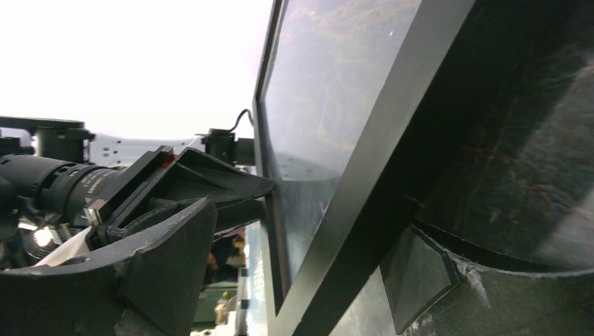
1. Distance of the point at (73, 221) from the lens (millimeters)? Leave out the unit.
214
2. What is the depth value of the point at (356, 172) (millimeters)? Leave out the unit.
110
3. What's the camera's distance to the point at (329, 237) (millimeters)? Leave out the unit.
122
4. From the camera, how far is the point at (167, 164) (millimeters)? Leave out the unit.
243
5. From the point at (73, 221), how far is the point at (329, 237) (millimeters)? Leave out the unit.
195
6. Which one's further back, the point at (218, 88) or the point at (562, 71)?
point at (218, 88)
7. How far off is the point at (80, 31) from the point at (562, 71) (millimeters)? Leave out the unit.
969
